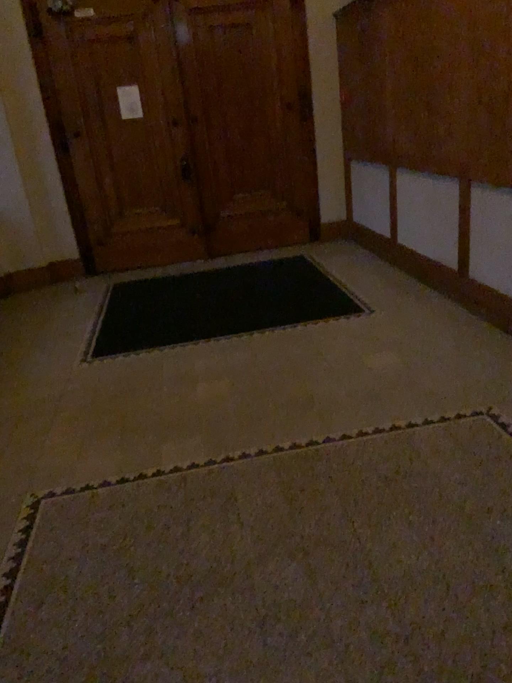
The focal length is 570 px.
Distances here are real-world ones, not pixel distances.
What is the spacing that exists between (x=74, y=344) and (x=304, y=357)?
179cm

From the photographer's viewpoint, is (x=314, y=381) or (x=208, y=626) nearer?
(x=208, y=626)

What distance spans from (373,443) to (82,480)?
132cm

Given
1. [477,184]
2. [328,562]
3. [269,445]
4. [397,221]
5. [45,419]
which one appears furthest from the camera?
[397,221]

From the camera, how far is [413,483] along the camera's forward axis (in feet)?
7.42

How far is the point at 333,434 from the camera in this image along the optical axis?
2658 mm

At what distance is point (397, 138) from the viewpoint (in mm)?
4664

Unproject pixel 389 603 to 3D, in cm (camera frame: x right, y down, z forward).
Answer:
(41, 82, 175)

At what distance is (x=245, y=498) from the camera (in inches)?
90.5

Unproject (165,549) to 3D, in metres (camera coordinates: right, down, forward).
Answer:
(-0.33, 0.78, 2.08)

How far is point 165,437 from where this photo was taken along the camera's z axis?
2828mm

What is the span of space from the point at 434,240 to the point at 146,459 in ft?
9.23

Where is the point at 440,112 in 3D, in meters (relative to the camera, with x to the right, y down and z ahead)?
(1.26, -1.51, 3.88)

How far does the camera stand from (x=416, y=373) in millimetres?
3123

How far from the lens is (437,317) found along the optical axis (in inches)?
153

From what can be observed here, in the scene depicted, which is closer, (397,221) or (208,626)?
(208,626)

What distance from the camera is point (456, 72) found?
3570 mm

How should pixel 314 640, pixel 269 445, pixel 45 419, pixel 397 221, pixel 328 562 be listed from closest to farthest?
pixel 314 640 < pixel 328 562 < pixel 269 445 < pixel 45 419 < pixel 397 221

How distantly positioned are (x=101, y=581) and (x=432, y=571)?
1.11 m

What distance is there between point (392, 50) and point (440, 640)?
428 centimetres

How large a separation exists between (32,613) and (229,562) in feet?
2.17

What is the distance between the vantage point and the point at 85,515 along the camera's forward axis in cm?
232

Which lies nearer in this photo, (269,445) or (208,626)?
(208,626)
